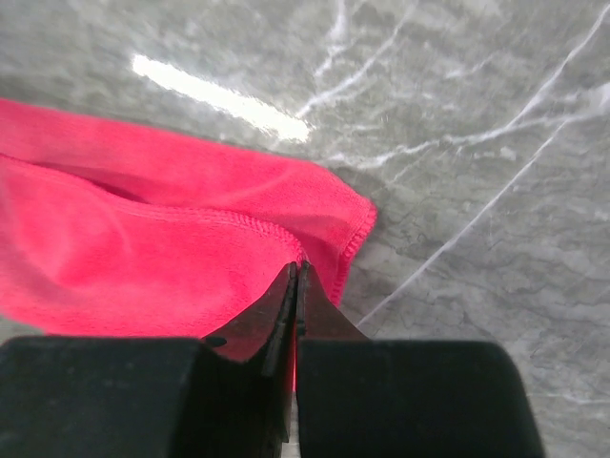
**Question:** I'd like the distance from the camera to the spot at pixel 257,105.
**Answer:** Estimated at 8.1 in.

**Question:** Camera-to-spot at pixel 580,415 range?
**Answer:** Somewhere near 8.2 in.

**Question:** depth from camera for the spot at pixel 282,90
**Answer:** The camera is 8.0 in from the spot at pixel 282,90.

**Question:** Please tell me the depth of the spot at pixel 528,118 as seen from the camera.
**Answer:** 7.6 in.

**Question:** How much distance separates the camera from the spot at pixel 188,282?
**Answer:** 7.5 in.

